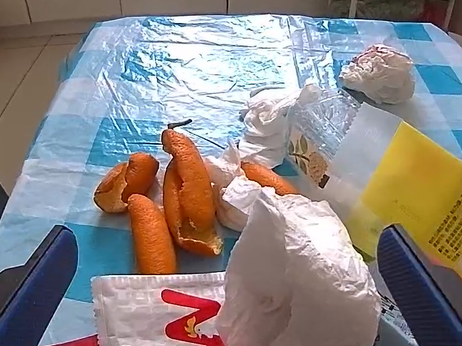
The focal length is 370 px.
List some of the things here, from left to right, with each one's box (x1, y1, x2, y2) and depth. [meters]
orange peel: [93, 152, 159, 213]; 0.252 m
orange peel: [127, 194, 176, 274]; 0.210 m
orange peel: [161, 127, 215, 231]; 0.234 m
orange peel: [162, 159, 223, 256]; 0.227 m
crumpled white tissue: [238, 84, 321, 167]; 0.300 m
orange peel: [240, 160, 298, 196]; 0.251 m
crumpled white tissue: [339, 44, 415, 104]; 0.337 m

